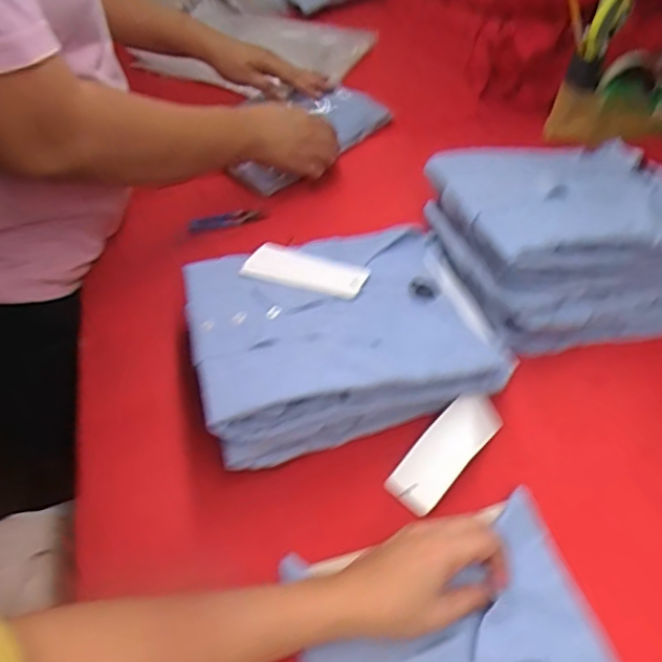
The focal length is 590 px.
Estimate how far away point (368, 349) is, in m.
0.517
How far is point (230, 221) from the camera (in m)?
0.743
